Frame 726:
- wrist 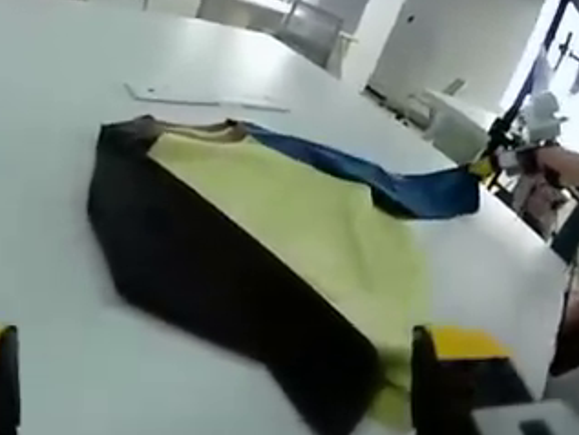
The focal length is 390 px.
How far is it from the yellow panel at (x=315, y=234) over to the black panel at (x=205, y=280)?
roughly 14.1 centimeters
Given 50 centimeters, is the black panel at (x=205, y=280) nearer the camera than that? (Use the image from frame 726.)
yes
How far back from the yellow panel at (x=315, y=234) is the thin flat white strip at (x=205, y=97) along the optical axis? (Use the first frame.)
That's about 17.4 centimeters.
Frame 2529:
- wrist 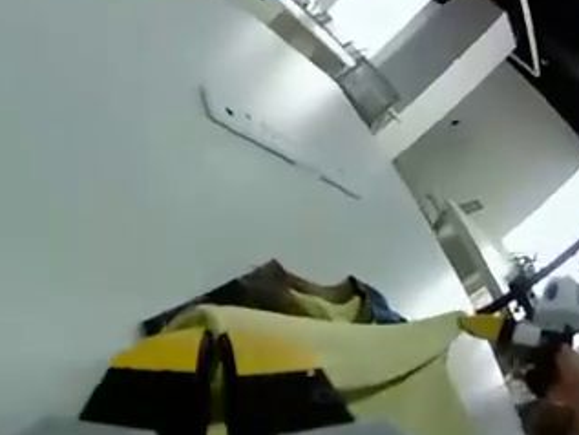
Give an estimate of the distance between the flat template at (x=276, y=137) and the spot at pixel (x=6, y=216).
Roughly 33.6 centimeters.
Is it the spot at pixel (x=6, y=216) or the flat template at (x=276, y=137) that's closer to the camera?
The spot at pixel (x=6, y=216), by the look of it.
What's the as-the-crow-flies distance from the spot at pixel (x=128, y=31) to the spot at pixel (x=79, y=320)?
Best guess: 29.4 centimeters.
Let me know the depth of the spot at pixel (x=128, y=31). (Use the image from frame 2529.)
31.4 centimeters.
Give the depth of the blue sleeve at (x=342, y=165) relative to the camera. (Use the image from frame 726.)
Roughly 52.6 centimeters from the viewpoint.
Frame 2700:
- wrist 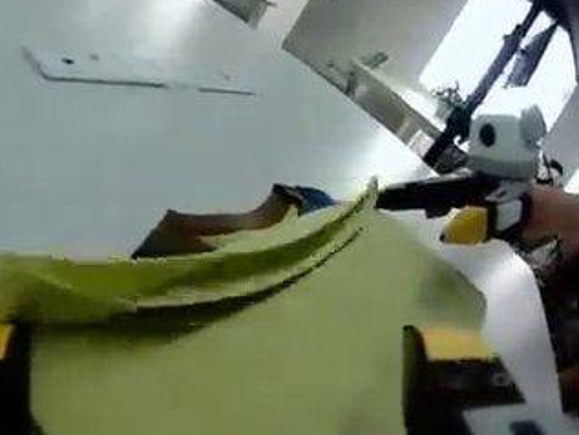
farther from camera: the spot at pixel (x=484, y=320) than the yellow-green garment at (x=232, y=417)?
yes
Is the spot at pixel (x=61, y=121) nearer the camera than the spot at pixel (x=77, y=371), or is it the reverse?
Closer: the spot at pixel (x=77, y=371)
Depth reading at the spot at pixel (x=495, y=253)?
Somewhere near 63.7 centimeters.
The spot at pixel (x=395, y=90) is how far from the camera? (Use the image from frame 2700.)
That's 233.1 centimeters.
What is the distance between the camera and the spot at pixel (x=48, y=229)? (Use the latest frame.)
Its depth is about 14.8 centimeters.
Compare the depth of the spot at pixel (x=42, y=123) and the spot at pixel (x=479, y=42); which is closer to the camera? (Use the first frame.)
Pretty sure it's the spot at pixel (x=42, y=123).
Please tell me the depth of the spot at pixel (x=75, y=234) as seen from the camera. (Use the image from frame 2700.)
That's 15.7 centimeters.
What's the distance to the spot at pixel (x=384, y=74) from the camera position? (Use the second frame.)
Roughly 442.8 centimeters.
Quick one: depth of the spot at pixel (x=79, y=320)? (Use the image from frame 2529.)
I'd say 13.5 centimeters.
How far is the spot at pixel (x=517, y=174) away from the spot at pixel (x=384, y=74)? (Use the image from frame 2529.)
I get 223.0 centimeters.
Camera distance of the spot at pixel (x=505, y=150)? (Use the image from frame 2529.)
458.1 centimeters.
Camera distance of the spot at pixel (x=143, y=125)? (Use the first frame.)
Its depth is about 38.3 centimeters.
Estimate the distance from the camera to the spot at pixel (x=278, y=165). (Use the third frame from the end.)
45.2 centimeters from the camera.
